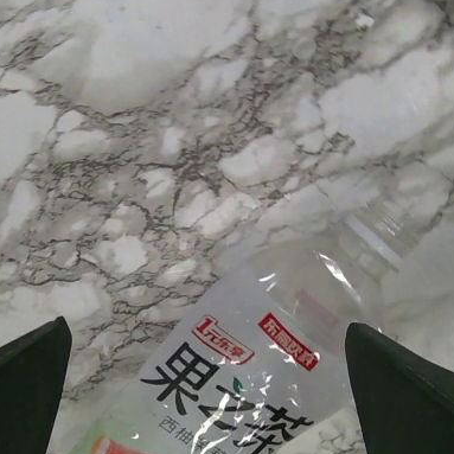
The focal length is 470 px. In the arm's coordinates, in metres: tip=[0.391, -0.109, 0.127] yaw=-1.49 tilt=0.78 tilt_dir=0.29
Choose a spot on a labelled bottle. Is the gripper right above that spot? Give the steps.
Labelled bottle: pixel (213, 435)
Spot straight below the gripper: (256, 286)
Gap right in the image ~ -0.004 m
Gap up in the image ~ -0.048 m
Image right, in the arm's axes = (cos(yaw), sin(yaw)) = (cos(-1.49), sin(-1.49)) = (0.081, -0.997)
Image up, in the arm's axes = (-sin(yaw), cos(yaw)) = (0.997, 0.081)
Move = gap right * image right + gap up * image up = -0.004 * (0.081, -0.997) + (-0.048) * (0.997, 0.081) = (-0.048, 0.000) m
Goal = tip + move = (0.391, -0.109) + (-0.048, 0.000) = (0.343, -0.109) m
Length of the move = sqrt((-0.048)**2 + 0.000**2) = 0.048 m
Lined up (within 0.02 m)? 0.048 >= 0.02, so no
